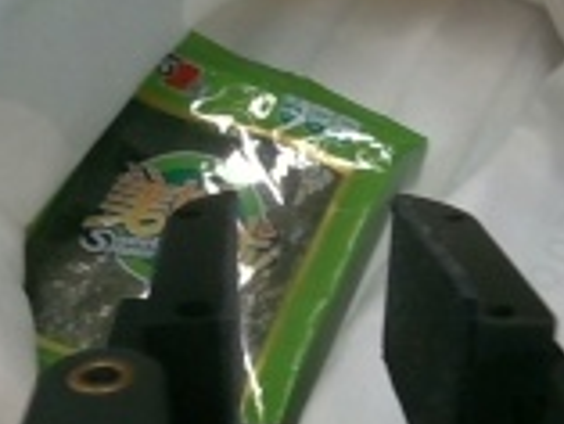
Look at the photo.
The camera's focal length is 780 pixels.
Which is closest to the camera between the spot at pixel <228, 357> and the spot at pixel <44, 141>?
spot at pixel <228, 357>
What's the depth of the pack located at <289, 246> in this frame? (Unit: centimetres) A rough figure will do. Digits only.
25
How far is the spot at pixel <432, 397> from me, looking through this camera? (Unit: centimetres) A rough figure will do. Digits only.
9
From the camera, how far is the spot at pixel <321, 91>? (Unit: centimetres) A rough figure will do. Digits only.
28
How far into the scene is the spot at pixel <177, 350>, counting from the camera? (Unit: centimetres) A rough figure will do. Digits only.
8
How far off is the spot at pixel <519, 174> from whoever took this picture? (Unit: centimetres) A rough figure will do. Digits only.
27
